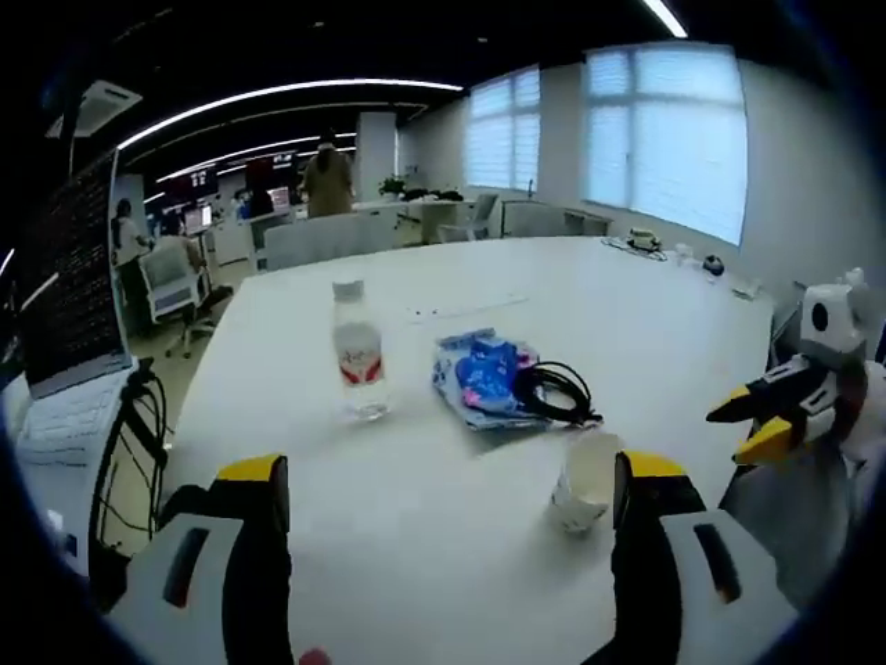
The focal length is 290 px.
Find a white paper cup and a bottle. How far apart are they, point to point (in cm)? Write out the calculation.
White paper cup: pixel (586, 484), depth: about 18.1 cm
Bottle: pixel (355, 335), depth: about 28.5 cm
Gap across the image: about 22.8 cm
Depth gap = 28.5 - 18.1 = 10.4 cm
Total distance = sqrt(gap across the image^2 + depth gap^2) = sqrt(22.8^2 + 10.4^2) = 25.1 cm
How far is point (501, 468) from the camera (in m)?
0.284
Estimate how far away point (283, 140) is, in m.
4.085
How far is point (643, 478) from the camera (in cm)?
7.4
